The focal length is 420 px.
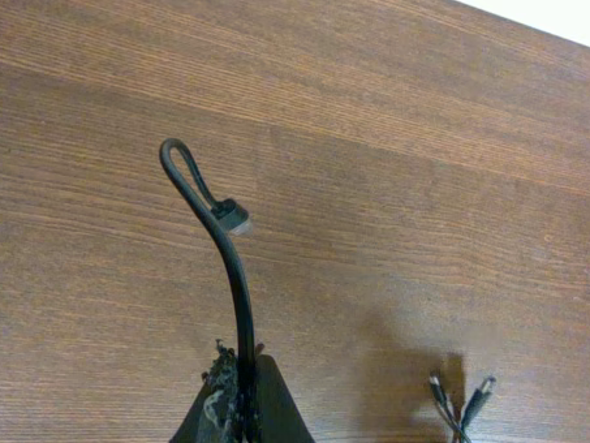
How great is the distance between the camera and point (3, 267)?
0.259 m

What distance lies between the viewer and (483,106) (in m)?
0.404

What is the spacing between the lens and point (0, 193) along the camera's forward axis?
26.0 cm

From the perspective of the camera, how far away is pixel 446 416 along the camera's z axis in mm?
377

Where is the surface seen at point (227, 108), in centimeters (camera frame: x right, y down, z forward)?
(-5.2, -8.5, 31.7)

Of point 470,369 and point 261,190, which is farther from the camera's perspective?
point 470,369

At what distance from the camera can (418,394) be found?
14.49 inches

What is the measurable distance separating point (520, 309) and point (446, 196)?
13.1cm

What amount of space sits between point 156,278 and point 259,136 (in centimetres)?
13.2

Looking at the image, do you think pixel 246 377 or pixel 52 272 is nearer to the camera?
pixel 246 377

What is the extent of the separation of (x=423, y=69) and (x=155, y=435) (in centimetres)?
36.6

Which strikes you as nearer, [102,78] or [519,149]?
[102,78]

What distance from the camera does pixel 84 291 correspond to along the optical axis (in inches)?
10.87

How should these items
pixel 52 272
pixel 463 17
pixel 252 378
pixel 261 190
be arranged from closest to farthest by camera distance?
pixel 252 378
pixel 52 272
pixel 261 190
pixel 463 17

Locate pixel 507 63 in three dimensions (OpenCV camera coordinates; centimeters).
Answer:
(19.7, -14.8, 41.5)

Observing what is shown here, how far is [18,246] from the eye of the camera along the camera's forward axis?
263 millimetres

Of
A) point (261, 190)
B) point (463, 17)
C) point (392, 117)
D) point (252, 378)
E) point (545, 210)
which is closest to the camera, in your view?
point (252, 378)

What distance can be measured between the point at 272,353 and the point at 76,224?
0.565 ft

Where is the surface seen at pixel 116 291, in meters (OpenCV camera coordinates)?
(-0.125, 0.049, 0.284)

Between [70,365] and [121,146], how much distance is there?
15.5 centimetres

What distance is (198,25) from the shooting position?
0.312 m

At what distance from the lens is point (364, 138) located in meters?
0.358

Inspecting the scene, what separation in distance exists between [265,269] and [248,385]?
0.808 ft
